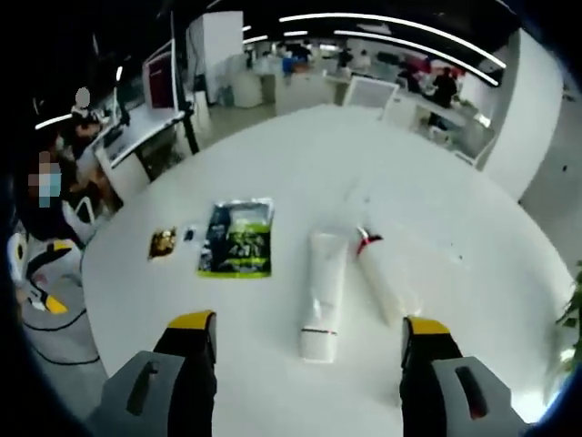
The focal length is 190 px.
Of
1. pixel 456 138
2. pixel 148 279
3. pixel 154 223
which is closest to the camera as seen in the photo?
pixel 148 279

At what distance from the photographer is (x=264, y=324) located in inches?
8.64

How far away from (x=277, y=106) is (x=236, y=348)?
10.059 feet

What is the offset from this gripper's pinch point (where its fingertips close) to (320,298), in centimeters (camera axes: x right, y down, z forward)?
(1.1, 3.1, 10.0)

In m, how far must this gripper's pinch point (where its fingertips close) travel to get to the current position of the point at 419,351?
0.080

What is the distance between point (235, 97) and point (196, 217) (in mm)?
3685

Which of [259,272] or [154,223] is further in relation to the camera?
[154,223]

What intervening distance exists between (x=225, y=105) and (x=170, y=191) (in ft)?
12.592

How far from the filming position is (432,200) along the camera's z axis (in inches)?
15.08

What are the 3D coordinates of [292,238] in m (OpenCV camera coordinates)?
(-0.015, 0.015, 0.306)

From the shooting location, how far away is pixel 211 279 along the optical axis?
0.833 ft

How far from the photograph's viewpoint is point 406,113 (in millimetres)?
1562

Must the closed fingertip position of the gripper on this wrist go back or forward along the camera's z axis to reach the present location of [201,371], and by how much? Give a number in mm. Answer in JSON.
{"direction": "back", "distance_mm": 72}

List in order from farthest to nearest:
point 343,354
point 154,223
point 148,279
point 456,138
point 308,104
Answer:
1. point 308,104
2. point 456,138
3. point 154,223
4. point 148,279
5. point 343,354

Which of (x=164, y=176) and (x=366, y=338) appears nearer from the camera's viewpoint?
(x=366, y=338)

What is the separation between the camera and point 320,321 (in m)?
0.200

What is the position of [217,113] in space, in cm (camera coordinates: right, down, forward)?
(-159.3, -217.2, 293.1)

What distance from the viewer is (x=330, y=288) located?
0.239 metres

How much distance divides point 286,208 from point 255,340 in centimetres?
22.5

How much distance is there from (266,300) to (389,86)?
172.1 centimetres

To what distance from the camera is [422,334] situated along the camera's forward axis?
0.070 m

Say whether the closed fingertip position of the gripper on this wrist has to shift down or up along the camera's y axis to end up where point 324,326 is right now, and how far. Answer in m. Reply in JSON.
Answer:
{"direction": "down", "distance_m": 0.054}

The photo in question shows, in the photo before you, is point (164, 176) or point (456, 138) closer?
point (164, 176)

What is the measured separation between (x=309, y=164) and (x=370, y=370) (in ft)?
1.398

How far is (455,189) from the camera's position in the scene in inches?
16.72

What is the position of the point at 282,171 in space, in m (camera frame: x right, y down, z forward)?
(-0.045, -0.128, 0.423)

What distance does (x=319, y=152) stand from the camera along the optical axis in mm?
484
